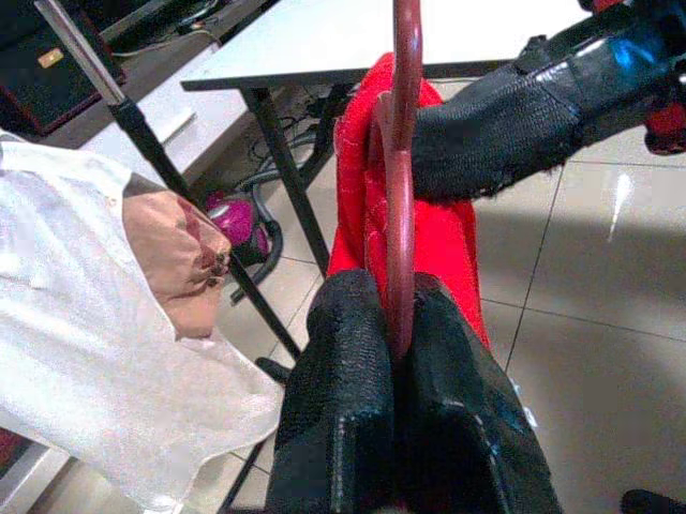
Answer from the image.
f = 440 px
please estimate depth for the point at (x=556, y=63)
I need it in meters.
0.107m
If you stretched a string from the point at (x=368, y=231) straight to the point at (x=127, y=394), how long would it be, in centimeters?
52.9cm
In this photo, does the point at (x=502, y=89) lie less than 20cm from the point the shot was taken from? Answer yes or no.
yes
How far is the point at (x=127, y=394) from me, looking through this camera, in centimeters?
53.8cm
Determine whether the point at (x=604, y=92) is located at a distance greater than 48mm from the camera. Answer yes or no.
yes
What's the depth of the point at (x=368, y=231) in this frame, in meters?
0.124m
